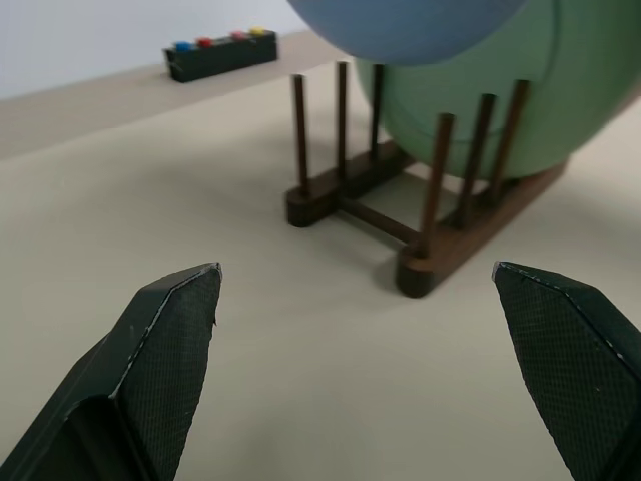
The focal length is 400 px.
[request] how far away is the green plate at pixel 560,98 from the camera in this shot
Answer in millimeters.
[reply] About 214 mm.
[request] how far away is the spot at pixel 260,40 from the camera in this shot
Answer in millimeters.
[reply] About 588 mm.
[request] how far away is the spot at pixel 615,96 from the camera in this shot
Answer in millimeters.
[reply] About 208 mm.
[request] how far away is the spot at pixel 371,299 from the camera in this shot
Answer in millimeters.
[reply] About 215 mm.
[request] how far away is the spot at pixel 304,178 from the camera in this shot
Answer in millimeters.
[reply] About 266 mm.
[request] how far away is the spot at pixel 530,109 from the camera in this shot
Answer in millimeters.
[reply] About 223 mm.
